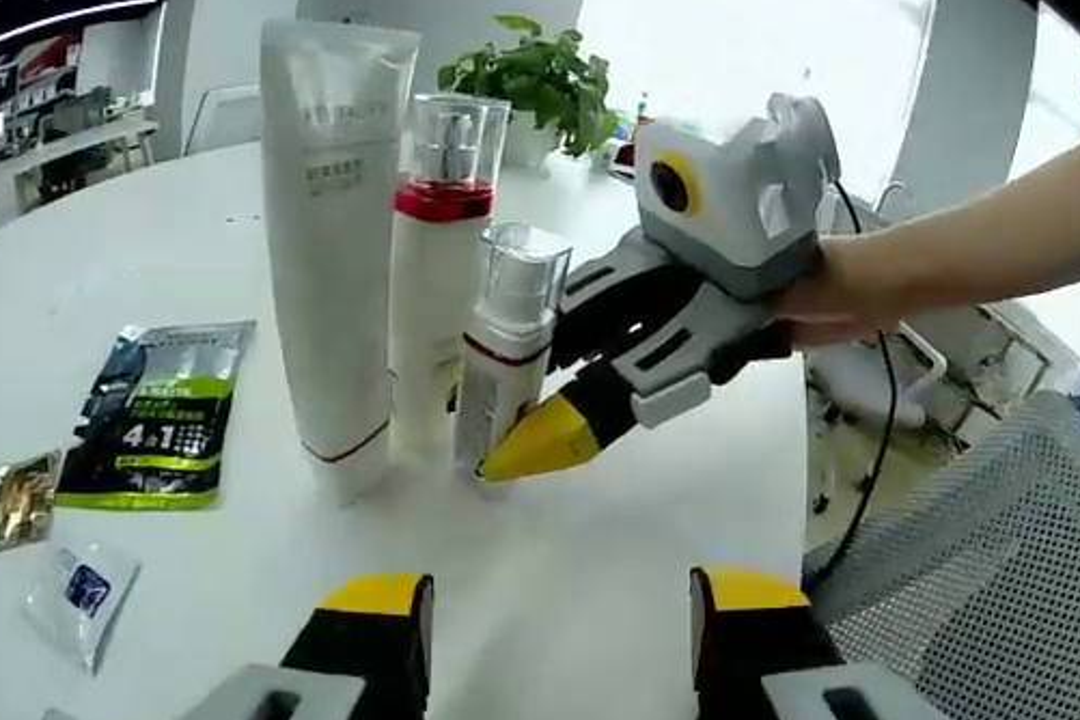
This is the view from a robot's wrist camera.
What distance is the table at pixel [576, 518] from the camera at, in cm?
21.2
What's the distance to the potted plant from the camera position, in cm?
76.3
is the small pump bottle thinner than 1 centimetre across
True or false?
false
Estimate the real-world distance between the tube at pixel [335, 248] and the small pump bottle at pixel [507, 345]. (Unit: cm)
6.8
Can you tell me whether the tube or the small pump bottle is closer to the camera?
tube
